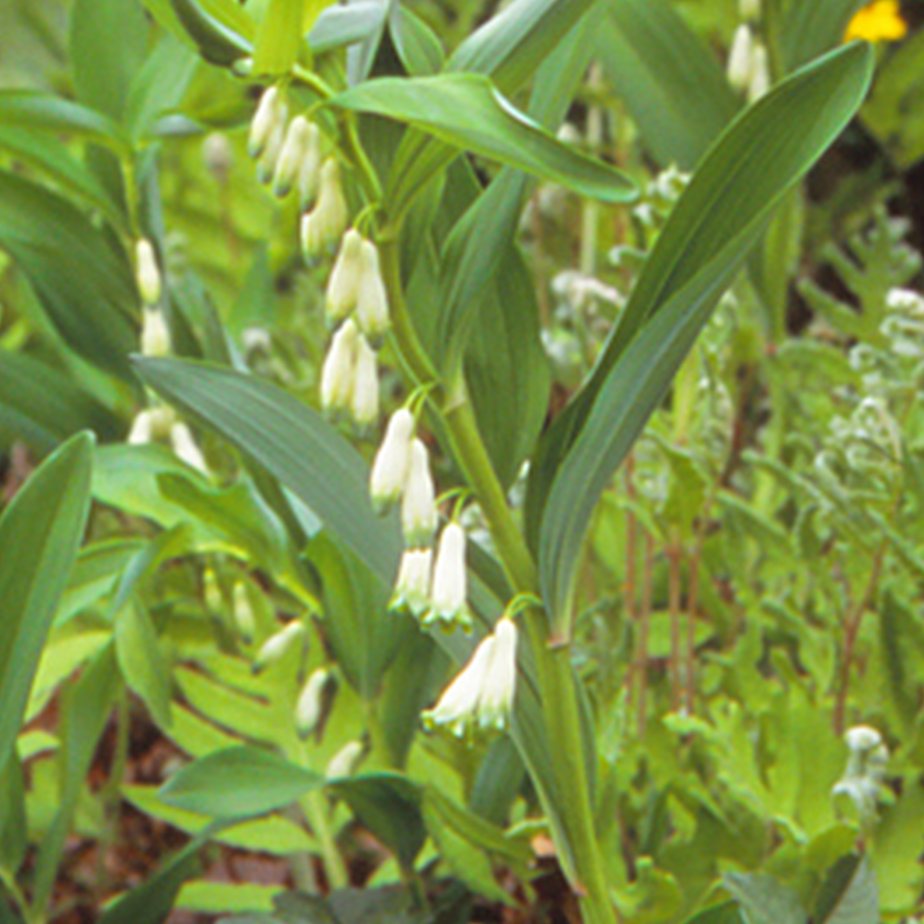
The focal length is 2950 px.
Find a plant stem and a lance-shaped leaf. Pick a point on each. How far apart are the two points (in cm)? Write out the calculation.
Plant stem: at (579, 834), depth ≈ 61.4 cm
Lance-shaped leaf: at (684, 302), depth ≈ 57.8 cm
Gap across the image ≈ 10.9 cm
Depth gap = 61.4 − 57.8 = 3.6 cm
Total distance = √(gap across the image² + depth gap²) = √(10.9² + 3.6²) = 11.5 cm
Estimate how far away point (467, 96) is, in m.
0.537
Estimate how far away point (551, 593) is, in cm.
60.8
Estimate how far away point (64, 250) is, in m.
0.811
